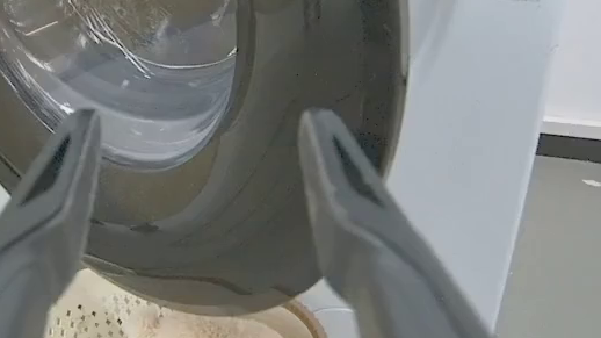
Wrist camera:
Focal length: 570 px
Q: Depth of the spot at [497, 170] from the viewer? Answer in mm.
A: 442
Q: Estimate depth: the spot at [494, 112]. Answer in mm.
A: 416
Q: Which has the larger depth value, the spot at [420, 184] or the spot at [592, 29]?
A: spot at [592, 29]
Q: How far does the camera sit from the spot at [490, 170]? Answer in mm.
A: 444
Q: Need depth of the spot at [525, 102] from the camera. Answer in mm.
A: 406
